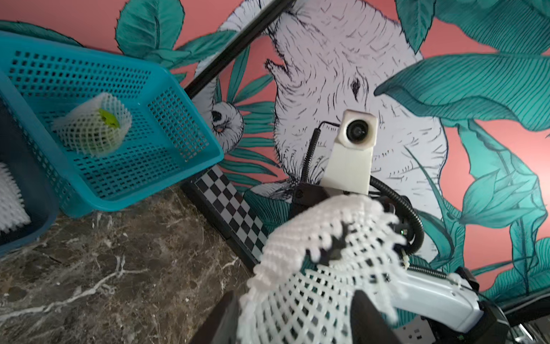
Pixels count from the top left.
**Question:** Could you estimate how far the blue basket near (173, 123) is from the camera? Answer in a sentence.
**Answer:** Its depth is about 25.2 inches.

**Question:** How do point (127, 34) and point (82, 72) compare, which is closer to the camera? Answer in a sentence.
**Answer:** It's point (82, 72).

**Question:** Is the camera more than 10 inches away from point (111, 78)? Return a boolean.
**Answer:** True

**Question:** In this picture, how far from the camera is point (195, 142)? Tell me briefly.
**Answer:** Roughly 25.1 inches from the viewpoint.

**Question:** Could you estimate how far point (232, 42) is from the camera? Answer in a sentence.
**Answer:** It's roughly 30.0 inches from the lens.

